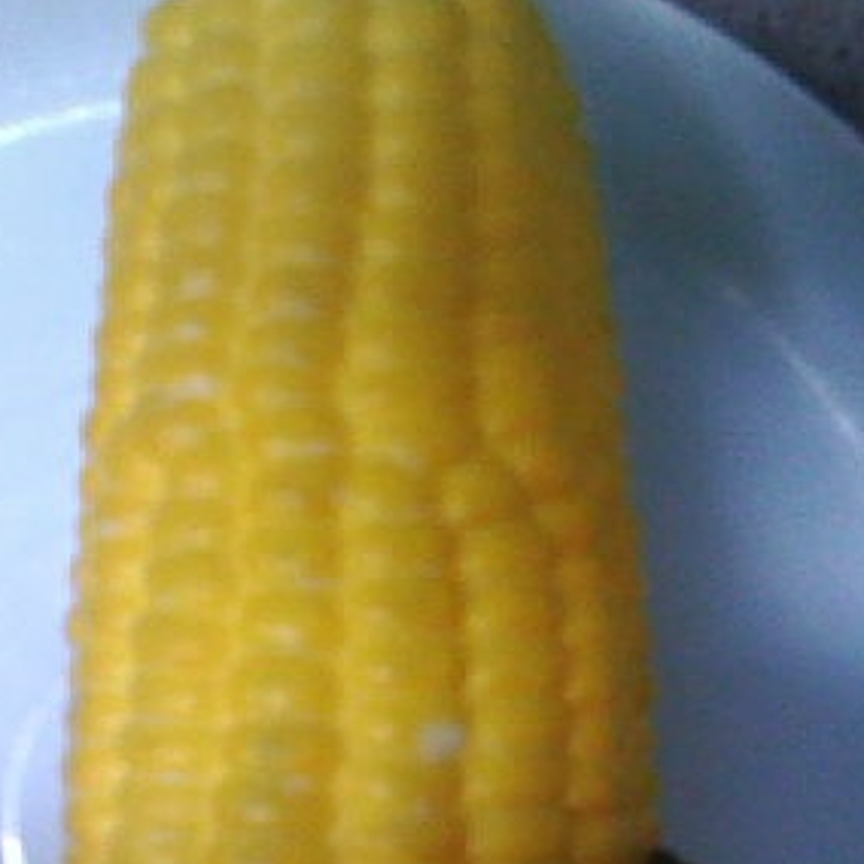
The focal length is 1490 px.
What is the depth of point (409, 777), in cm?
9.7
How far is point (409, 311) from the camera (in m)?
0.103
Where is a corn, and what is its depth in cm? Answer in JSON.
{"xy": [360, 786], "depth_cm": 9.7}
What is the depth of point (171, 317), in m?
0.108
